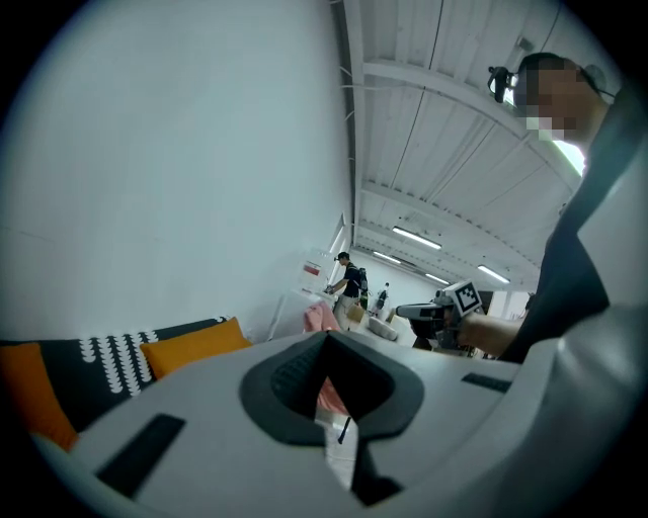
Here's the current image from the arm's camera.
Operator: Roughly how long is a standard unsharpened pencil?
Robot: About 19 centimetres
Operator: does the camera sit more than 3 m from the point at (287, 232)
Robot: No
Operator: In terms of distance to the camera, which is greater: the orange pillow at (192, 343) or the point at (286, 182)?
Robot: The point at (286, 182)
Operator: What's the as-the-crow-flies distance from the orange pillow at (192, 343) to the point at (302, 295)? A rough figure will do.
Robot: Approximately 1.0 m
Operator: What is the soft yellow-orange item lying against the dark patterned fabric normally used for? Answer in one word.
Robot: Cushioning
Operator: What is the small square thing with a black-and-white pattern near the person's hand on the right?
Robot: It is a printed square marker, like the ones cameras use for tracking.
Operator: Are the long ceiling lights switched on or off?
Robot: Switched on
